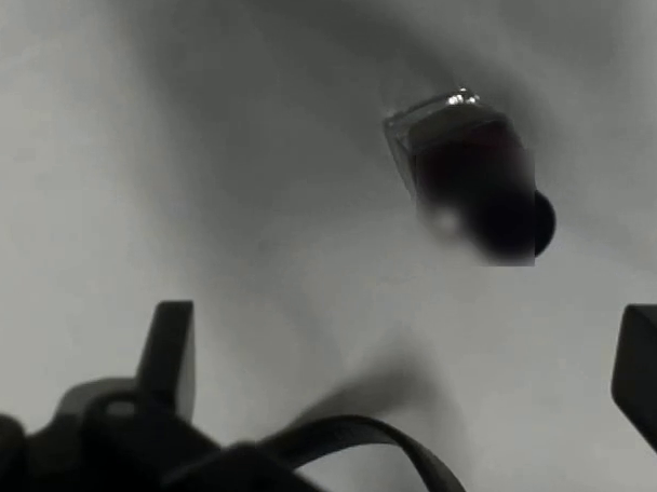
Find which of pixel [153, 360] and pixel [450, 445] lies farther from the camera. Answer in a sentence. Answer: Pixel [450, 445] lies farther out.
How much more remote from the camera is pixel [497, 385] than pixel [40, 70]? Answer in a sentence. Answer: It's 4.7 centimeters farther away.
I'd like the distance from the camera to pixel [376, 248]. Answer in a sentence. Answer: It's 25.2 centimeters away.
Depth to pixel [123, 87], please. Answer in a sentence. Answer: I'd estimate 22.9 centimeters.
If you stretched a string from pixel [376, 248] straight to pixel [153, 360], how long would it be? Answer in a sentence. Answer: That's roughly 13.1 centimeters.
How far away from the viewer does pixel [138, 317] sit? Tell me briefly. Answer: Around 25.6 centimeters.
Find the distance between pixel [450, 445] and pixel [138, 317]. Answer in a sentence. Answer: It comes to 11.5 centimeters.
